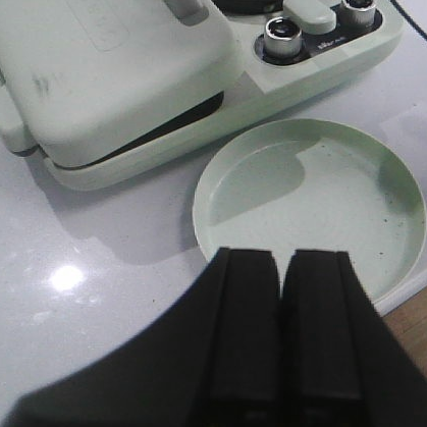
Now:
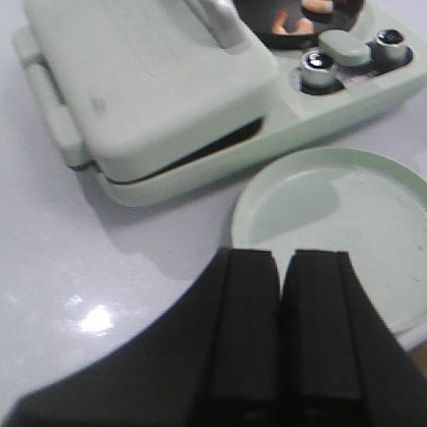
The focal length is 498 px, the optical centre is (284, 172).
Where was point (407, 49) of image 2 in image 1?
[376, 13]
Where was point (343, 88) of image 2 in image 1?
[309, 56]
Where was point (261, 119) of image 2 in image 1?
[221, 93]
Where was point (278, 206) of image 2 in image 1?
[242, 183]
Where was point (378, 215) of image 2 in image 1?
[344, 189]
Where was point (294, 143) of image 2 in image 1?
[256, 116]
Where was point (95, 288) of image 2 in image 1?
[51, 278]
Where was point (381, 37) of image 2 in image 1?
[349, 0]
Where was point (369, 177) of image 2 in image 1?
[335, 149]
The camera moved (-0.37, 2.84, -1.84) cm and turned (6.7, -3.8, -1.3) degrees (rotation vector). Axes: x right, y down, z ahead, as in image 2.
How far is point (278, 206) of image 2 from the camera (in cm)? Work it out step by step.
Same point in image 1: (242, 183)
Lens distortion: small
With the camera's turn undone = (242, 183) rotated by (-6.7, 3.8, 1.3) degrees = (274, 241)
Shift in y = 241 - 206 = 35 px
Pixels from centre = 241 - 172 = 69 px
Depth = (focal length * move down - pixels from centre * move ahead) / shift = (498 * 2.84 - 69 * (-1.84)) / 35 = (1414.32 - (-126.96)) / 35 = 1541.28 / 35 = 44.0 cm
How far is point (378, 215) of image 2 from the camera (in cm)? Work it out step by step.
Same point in image 1: (344, 189)
Lens distortion: small
With the camera's turn undone = (344, 189) rotated by (-6.7, 3.8, 1.3) degrees = (378, 250)
Shift in y = 250 - 215 = 35 px
Pixels from centre = 250 - 172 = 78 px
Depth = (focal length * move down - pixels from centre * move ahead) / shift = (498 * 2.84 - 78 * (-1.84)) / 35 = (1414.32 - (-143.52)) / 35 = 1557.84 / 35 = 44.5 cm
